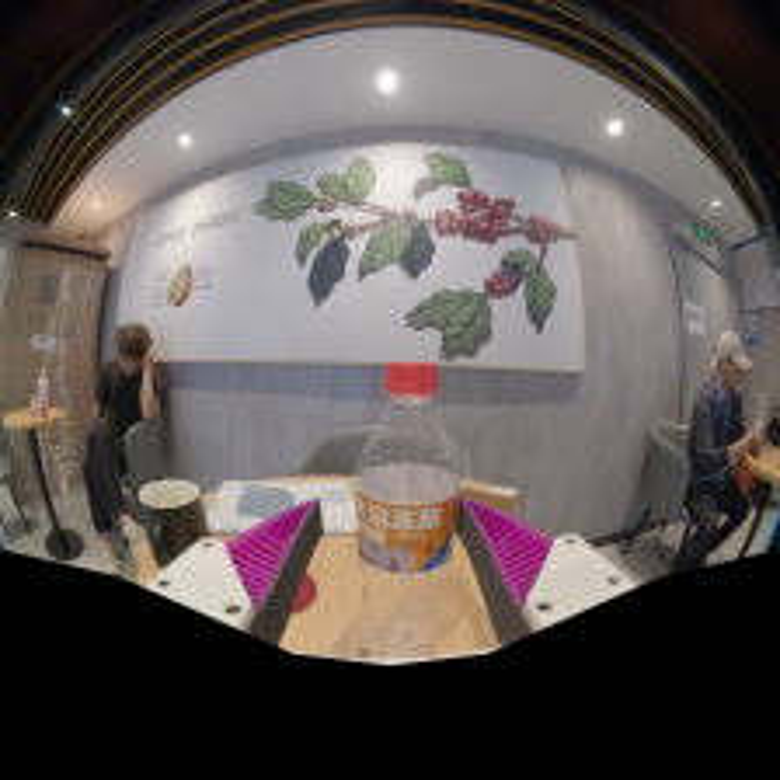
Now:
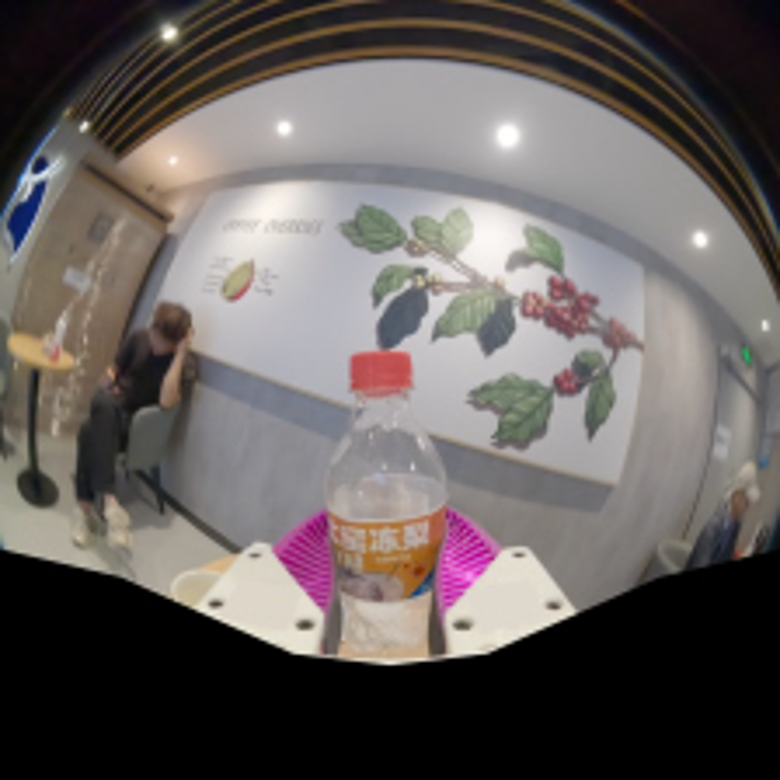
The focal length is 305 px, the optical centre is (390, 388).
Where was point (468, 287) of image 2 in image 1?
[381, 223]
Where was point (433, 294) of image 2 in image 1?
[351, 239]
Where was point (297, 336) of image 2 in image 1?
[242, 315]
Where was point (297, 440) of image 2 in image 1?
[269, 407]
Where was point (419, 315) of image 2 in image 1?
[343, 261]
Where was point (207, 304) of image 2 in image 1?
[159, 316]
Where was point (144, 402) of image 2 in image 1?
[130, 422]
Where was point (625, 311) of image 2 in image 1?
[545, 207]
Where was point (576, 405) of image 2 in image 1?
[515, 303]
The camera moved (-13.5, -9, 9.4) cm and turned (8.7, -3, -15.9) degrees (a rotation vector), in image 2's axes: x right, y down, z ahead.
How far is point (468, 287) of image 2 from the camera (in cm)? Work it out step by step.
Match in image 1: (381, 223)
Lens distortion: too large to triangulate
Depth: about 129.1 cm
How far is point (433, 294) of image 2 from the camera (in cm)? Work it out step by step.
Match in image 1: (351, 239)
Lens distortion: too large to triangulate
Depth: about 131.1 cm
